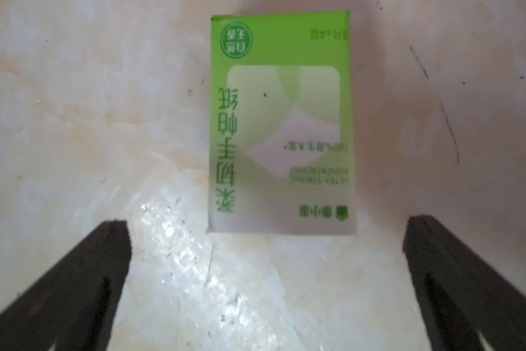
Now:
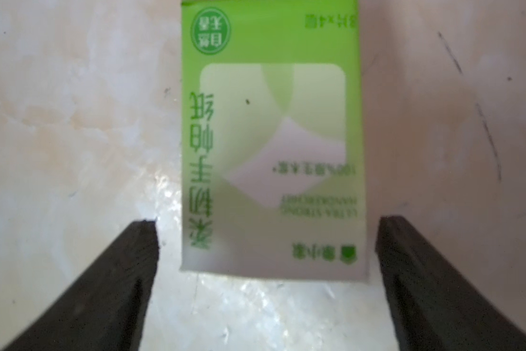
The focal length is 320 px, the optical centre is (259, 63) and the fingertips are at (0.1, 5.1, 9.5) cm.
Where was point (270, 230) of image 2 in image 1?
[281, 195]
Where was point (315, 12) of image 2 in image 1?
[317, 27]
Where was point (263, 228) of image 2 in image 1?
[275, 194]
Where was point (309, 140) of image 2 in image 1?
[312, 124]
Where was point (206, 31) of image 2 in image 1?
[233, 40]
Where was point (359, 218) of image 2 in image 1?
[350, 185]
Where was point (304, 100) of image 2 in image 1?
[308, 94]
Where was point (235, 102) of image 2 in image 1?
[255, 95]
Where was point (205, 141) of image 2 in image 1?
[230, 126]
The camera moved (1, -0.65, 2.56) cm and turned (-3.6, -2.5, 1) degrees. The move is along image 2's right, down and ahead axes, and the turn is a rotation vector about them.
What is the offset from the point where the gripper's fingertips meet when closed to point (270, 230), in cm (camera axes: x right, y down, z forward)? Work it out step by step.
Same point in image 1: (281, 195)
Lens distortion: small
With the camera's turn undone = (281, 195) rotated by (3.6, 2.5, -1) degrees = (296, 172)
Shift in y = 172 - 230 = -58 px
Pixels from centre = 172 - 63 = 109 px
Depth = (focal length × move down - pixels from centre × move ahead) / shift = (320 × (-0.65) - 109 × 2.56) / (-58) = (-208 - 279.04) / (-58) = -487.04 / (-58) = 8.4 cm
Right of the camera ≈ 0.3 cm
Down from the camera ≈ 4.1 cm
From the fingertips = (right, down, depth) - fingertips = (0.3, 4.1, 8.4) - (0.1, 5.1, 9.5) = (0.2, -1.0, -1.1) cm
Between the fingers? maybe
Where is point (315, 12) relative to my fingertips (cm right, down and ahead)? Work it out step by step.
Same point in image 1: (317, 27)
Lens distortion: small
With the camera's turn undone = (317, 27) rotated by (3.6, 2.5, -1) degrees = (331, 5)
Shift in x = 331 - 315 = 16 px
Pixels from centre = 331 - 259 = 72 px
Depth = (focal length × move right - pixels from centre × move ahead) / shift = (320 × 1 - 72 × 2.56) / 16 = (320 - 184.32) / 16 = 135.68 / 16 = 8.5 cm
Right of the camera = (x - centre x) × depth / focal length = (315 - 259) × 8.5 / 320 = 1.5 cm
Down from the camera = (y - centre y) × depth / focal length = (12 - 63) × 8.5 / 320 = -1.4 cm
From the fingertips = (right, down, depth) - fingertips = (1.5, -1.4, 8.5) - (0.1, 5.1, 9.5) = (1.4, -6.5, -1.0) cm
Between the fingers? no
